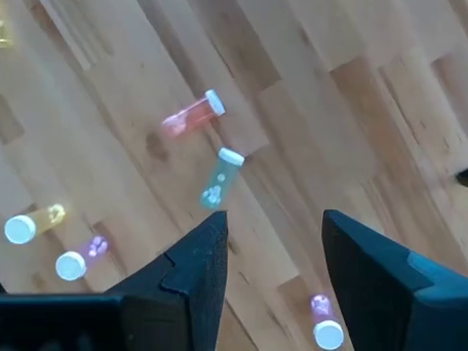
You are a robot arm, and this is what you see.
Query: From the viewpoint of someone looking back toward the camera, is the pink bottle at (204, 110) left of the white cap at (20, 224)?
Result: yes
Query: If the white cap at (20, 224) and the pink bottle at (204, 110) traded places, would the white cap at (20, 224) then be on the right or left of the pink bottle at (204, 110) in the photo?
Result: right
